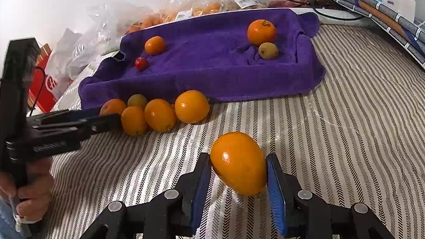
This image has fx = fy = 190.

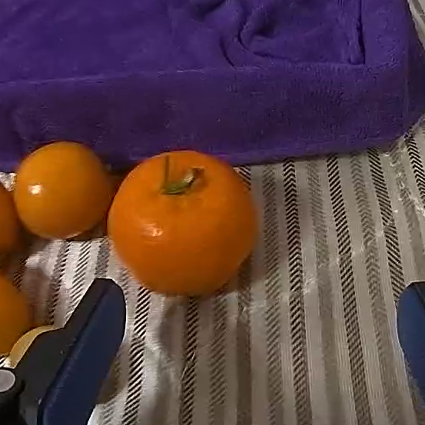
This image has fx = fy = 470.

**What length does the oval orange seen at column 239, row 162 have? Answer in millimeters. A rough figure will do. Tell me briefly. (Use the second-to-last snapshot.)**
About 43 millimeters, I think.

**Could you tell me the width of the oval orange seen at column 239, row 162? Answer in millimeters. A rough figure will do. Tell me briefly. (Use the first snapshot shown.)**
30 millimeters or so.

